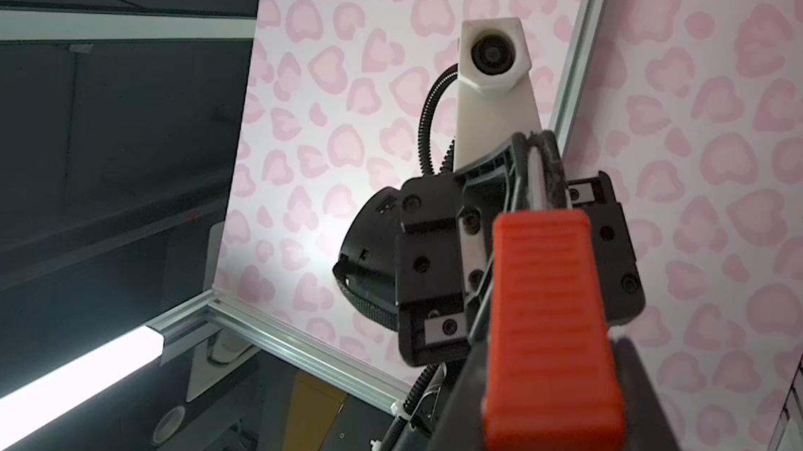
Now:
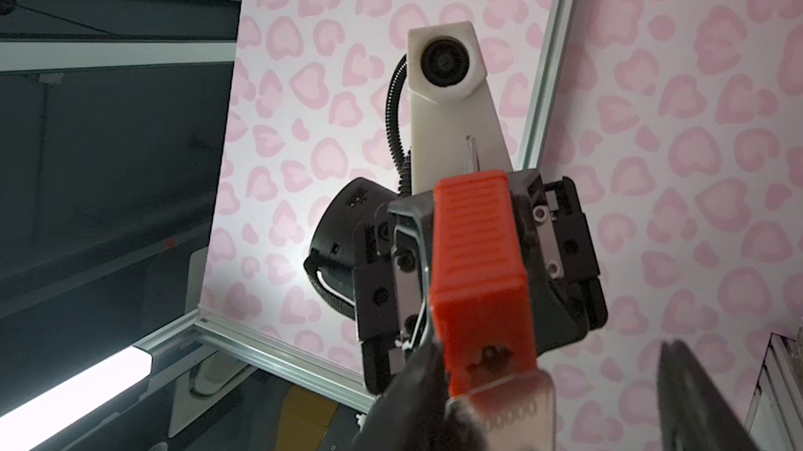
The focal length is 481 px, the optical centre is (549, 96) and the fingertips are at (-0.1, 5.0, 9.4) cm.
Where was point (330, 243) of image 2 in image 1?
[359, 249]
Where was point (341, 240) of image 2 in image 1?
[371, 246]
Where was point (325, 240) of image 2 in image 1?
[354, 246]
